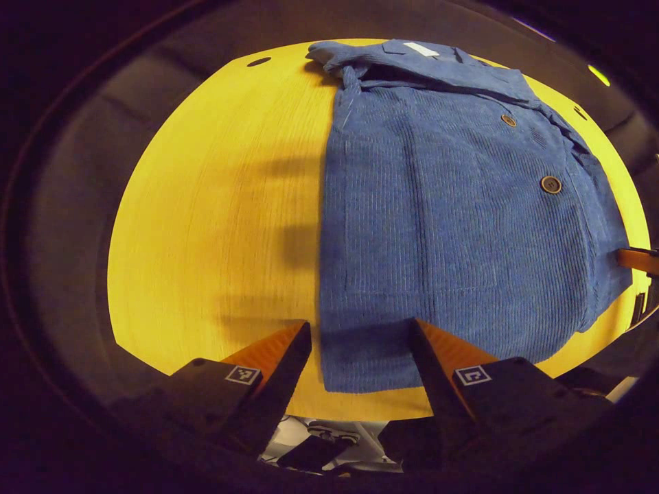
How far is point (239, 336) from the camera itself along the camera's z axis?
0.162 meters

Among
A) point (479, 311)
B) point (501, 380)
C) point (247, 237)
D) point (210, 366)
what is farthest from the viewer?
point (247, 237)

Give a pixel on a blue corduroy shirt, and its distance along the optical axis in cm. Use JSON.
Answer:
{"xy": [448, 206], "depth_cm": 15.2}

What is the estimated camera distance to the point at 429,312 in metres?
0.138

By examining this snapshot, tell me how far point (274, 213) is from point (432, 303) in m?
0.146

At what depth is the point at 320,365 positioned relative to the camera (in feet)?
0.484

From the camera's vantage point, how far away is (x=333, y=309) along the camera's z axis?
152 mm

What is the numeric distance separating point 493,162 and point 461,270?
0.126m

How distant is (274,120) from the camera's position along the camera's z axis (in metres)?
0.204

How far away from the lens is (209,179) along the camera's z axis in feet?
0.662

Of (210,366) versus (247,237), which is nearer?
(210,366)

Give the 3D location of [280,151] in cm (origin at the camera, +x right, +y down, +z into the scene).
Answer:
(-5.0, -10.4, 19.1)

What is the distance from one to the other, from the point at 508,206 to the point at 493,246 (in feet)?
0.154

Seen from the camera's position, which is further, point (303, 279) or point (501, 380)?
point (303, 279)

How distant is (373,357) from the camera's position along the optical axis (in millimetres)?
139

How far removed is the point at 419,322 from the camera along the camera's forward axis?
0.126 meters

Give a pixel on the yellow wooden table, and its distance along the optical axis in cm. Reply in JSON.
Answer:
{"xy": [208, 219], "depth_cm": 18.9}

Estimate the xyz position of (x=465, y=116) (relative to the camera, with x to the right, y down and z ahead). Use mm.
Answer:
(140, -167, 164)

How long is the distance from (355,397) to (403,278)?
4.73 inches
